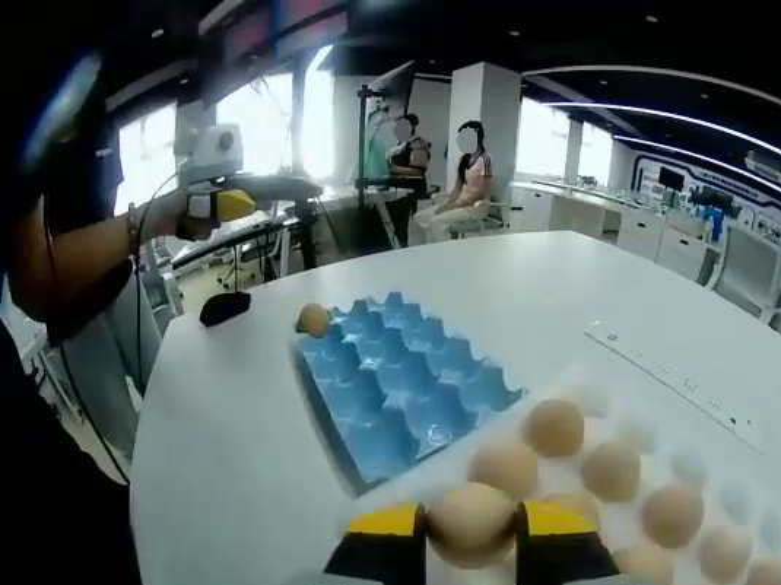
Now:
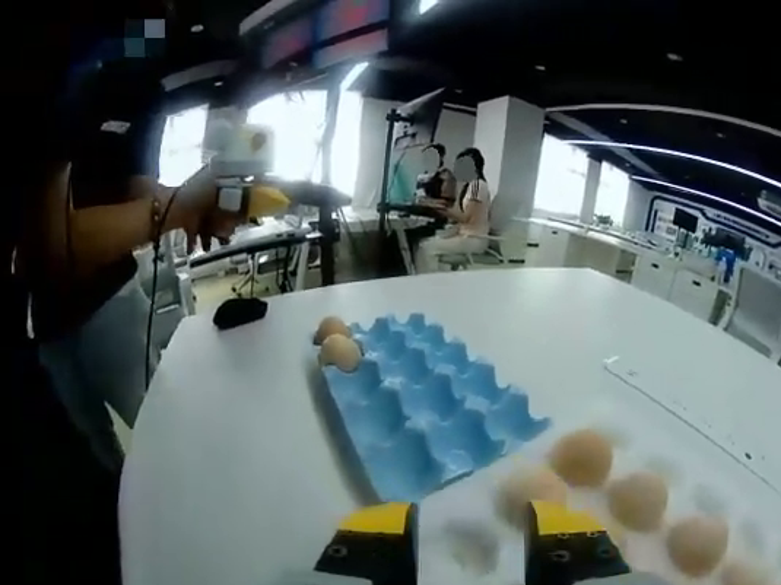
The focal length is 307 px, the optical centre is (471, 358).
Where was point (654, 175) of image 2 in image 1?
[638, 135]
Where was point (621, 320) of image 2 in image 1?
[603, 282]
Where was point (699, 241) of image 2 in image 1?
[687, 199]
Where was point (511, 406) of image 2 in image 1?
[486, 378]
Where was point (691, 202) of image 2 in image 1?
[676, 161]
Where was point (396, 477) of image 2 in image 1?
[376, 455]
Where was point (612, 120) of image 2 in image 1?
[591, 81]
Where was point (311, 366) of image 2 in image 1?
[295, 354]
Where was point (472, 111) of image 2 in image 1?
[446, 79]
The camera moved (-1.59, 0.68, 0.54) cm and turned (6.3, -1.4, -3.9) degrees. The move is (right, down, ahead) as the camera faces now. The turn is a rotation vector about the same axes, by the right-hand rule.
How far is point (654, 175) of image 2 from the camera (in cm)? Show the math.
Same point in image 1: (638, 135)
Lens distortion: too large to triangulate
Depth ≈ 523.3 cm
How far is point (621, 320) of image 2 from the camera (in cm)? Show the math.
Same point in image 1: (603, 282)
Lens distortion: too large to triangulate
Depth ≈ 56.0 cm
